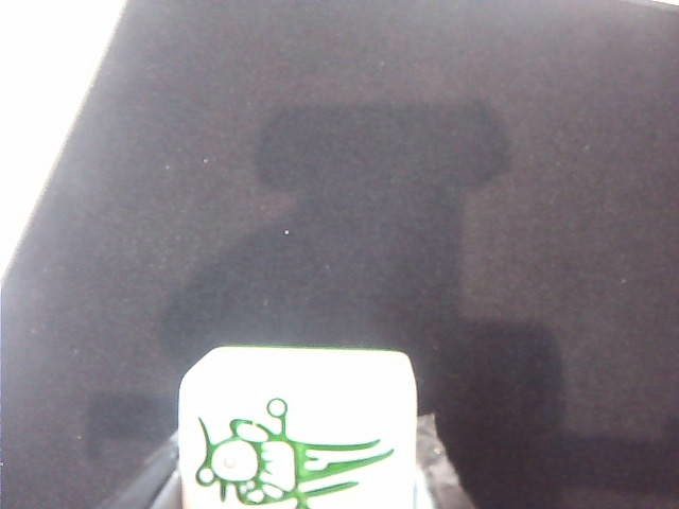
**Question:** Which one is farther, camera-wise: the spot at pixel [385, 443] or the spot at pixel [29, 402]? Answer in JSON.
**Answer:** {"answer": "spot at pixel [29, 402]"}

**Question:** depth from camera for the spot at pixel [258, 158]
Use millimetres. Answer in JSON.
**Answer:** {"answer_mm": 173}

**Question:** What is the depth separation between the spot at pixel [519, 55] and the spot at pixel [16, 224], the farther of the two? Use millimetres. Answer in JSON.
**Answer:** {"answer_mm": 25}

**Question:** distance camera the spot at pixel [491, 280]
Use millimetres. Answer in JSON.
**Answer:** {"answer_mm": 152}

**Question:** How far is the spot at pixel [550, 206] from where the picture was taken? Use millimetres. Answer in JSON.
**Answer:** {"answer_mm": 153}

